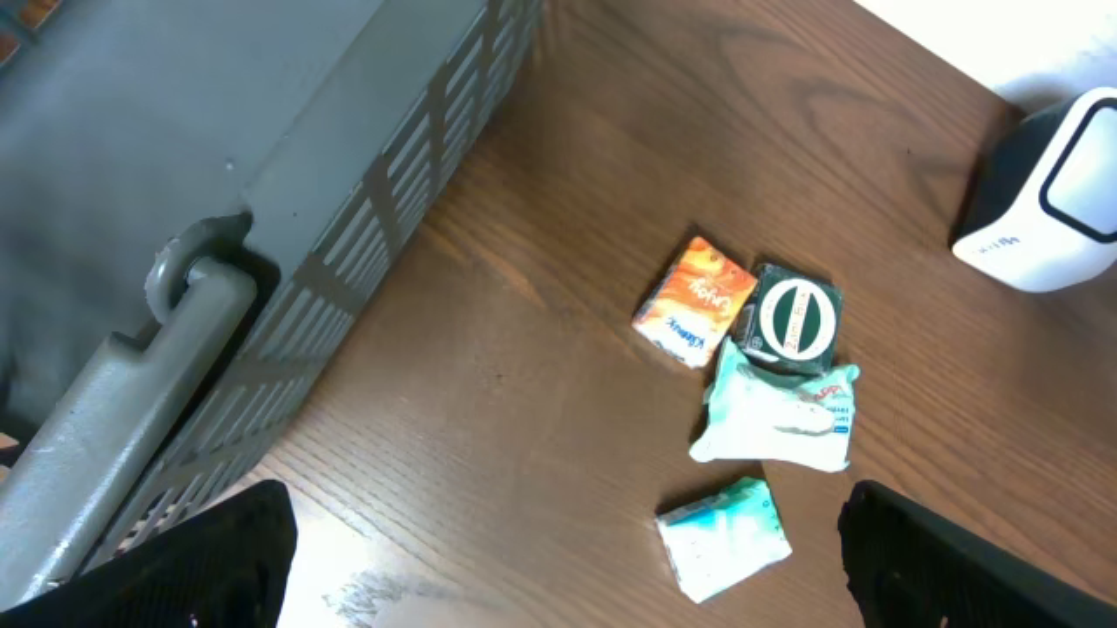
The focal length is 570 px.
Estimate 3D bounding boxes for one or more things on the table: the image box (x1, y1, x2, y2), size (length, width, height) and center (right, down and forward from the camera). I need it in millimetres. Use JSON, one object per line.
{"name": "teal white snack packet", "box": [689, 342, 860, 473], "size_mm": [105, 74, 37], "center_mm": [145, 66, 381]}

